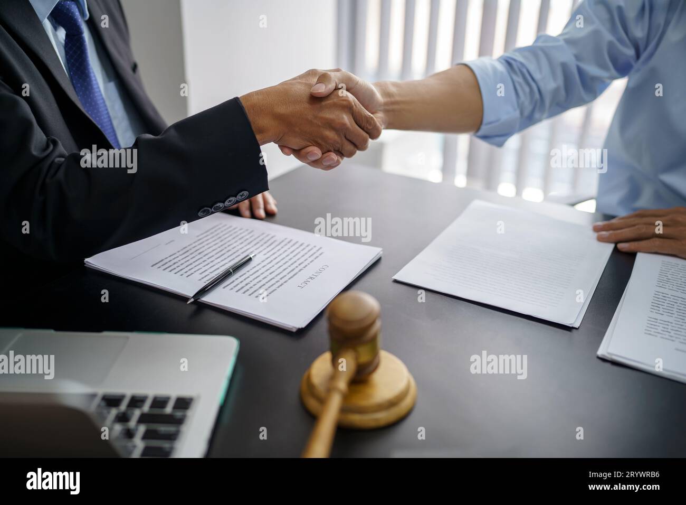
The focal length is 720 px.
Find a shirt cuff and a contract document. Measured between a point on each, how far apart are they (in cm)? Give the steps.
Shirt cuff: at (495, 101), depth: about 111.6 cm
Contract document: at (256, 285), depth: about 77.1 cm
Offset across the image: about 42.7 cm
Depth offset = 111.6 - 77.1 = 34.5 cm
Straight-line distance = sqrt(offset across the image^2 + depth offset^2) = sqrt(42.7^2 + 34.5^2) = 54.9 cm
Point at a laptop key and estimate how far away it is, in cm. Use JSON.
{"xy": [162, 418], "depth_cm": 57.6}
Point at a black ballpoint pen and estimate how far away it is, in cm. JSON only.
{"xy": [221, 278], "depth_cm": 77.2}
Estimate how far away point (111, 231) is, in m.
0.739
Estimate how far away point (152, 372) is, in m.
0.623
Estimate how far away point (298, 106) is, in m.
0.879
